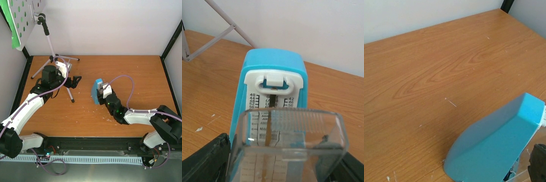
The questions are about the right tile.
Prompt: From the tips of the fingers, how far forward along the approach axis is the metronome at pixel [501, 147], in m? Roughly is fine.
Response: 0.11 meters.

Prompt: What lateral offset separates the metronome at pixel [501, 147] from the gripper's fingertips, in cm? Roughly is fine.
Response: 8 centimeters right.

